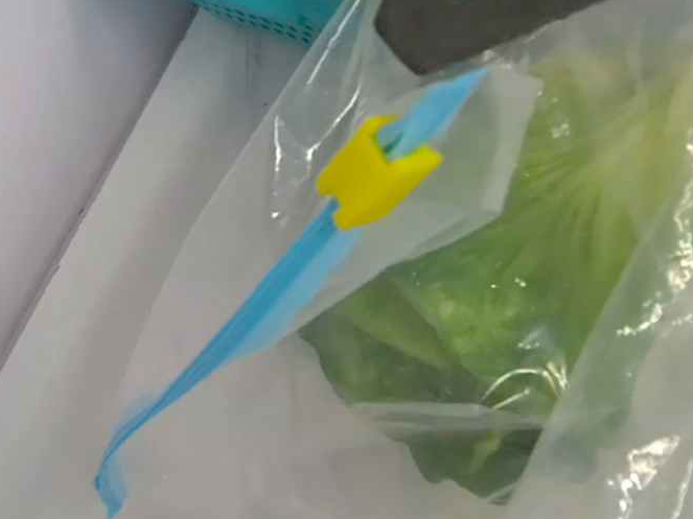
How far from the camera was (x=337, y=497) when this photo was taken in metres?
0.32

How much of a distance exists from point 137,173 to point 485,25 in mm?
342

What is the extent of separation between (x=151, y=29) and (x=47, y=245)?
15.9 cm

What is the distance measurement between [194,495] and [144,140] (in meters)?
0.22

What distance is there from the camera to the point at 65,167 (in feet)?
1.46

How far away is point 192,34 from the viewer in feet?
1.53

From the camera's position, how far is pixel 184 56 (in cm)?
46.2

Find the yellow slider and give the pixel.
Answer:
[377,170]

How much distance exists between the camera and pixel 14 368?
0.42m

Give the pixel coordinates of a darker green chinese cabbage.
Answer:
(518, 289)

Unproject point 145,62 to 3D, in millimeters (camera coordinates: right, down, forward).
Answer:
(-144, -131, 474)

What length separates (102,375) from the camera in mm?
393

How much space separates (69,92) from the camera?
0.43m

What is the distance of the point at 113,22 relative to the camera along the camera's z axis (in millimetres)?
441

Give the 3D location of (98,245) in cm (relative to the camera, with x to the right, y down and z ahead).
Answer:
(-16.0, -0.8, 43.0)
